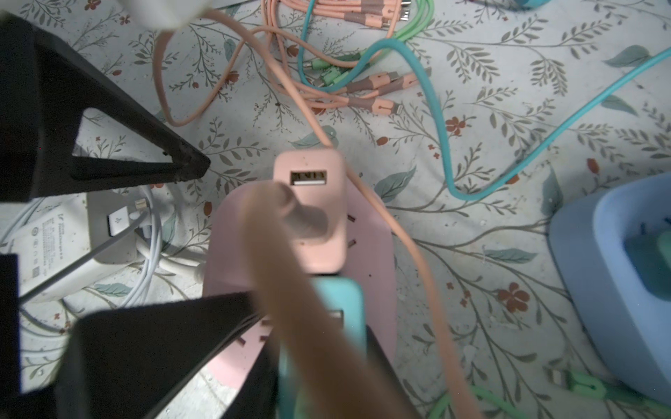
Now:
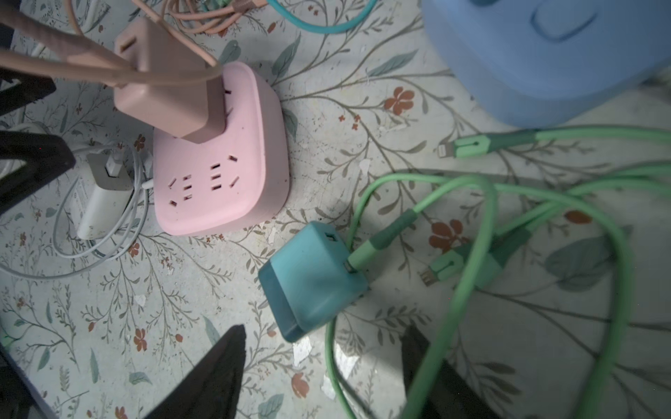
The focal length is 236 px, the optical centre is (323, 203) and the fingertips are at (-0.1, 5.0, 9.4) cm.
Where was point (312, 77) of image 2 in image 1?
[422, 222]
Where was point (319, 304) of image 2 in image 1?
out of view
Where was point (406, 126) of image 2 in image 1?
[518, 329]
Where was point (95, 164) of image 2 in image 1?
[96, 211]
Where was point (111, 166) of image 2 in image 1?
[121, 223]
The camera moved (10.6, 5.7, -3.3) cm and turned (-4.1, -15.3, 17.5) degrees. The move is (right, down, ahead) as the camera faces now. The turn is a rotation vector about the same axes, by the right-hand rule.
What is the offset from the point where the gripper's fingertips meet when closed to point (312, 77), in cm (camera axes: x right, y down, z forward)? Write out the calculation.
Same point in image 1: (422, 222)
Lens distortion: small
Without the rotation = (422, 222) rotated by (4.1, 15.3, -17.5) degrees = (506, 160)
Disparity in x = 506 − 312 = 194 px
Pixels from centre = 506 − 323 = 183 px
Depth = (focal length × move right − pixels from centre × move ahead) ÷ disparity = (236 × 10.6 − 183 × (-3.3)) ÷ 194 = (2501.6 − (-603.9)) ÷ 194 = 3105.5 ÷ 194 = 16.0 cm
Right of the camera ≈ -0.7 cm
Down from the camera ≈ -8.0 cm
Offset = (right, down, depth) − fingertips = (-0.7, -8.0, 16.0) − (-0.1, 5.0, 9.4) = (-0.6, -13.0, 6.6) cm
Is that point where the fingertips would close? no
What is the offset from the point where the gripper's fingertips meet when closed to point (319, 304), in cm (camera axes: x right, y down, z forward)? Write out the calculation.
Same point in image 1: out of view, so can't triangulate
Depth ≈ 10.9 cm
Right of the camera ≈ -0.2 cm
Down from the camera ≈ 4.4 cm
Offset = (right, down, depth) − fingertips = (-0.2, 4.4, 10.9) − (-0.1, 5.0, 9.4) = (-0.1, -0.6, 1.5) cm
Is that point where the fingertips would close? no
